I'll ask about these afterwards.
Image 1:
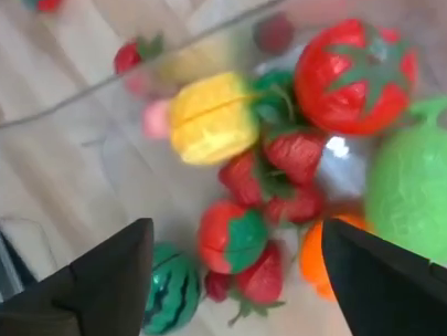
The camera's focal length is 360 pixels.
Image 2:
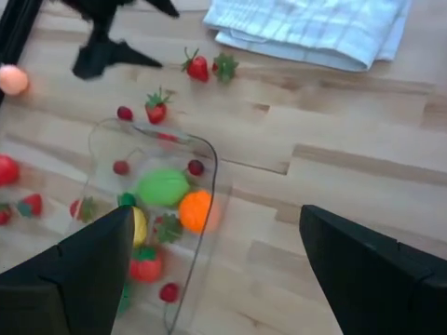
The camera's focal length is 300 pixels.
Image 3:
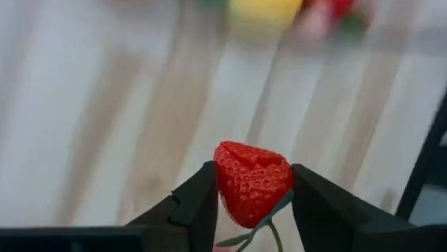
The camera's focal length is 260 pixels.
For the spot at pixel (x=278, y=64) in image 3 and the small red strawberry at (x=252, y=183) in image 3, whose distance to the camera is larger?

The spot at pixel (x=278, y=64) in image 3.

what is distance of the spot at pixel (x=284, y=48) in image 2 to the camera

~412 millimeters.

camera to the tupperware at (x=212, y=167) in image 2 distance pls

~414 millimeters.

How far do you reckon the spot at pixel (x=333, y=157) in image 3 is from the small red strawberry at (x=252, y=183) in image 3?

~179 millimeters.

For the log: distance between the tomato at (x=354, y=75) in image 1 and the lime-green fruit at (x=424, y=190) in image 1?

~61 millimeters.

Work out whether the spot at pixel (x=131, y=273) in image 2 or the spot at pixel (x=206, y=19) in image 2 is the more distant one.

The spot at pixel (x=206, y=19) in image 2.

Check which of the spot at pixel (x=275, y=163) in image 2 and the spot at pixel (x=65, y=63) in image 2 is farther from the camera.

The spot at pixel (x=65, y=63) in image 2.

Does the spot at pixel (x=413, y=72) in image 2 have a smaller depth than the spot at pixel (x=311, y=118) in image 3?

No.

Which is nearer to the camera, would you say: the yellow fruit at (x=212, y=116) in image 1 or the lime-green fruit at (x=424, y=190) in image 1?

The lime-green fruit.

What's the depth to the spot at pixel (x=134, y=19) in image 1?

~247 millimeters.

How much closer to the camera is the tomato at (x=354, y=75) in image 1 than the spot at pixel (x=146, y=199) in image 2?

226 millimeters.

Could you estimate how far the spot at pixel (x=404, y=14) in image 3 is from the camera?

~229 millimeters.

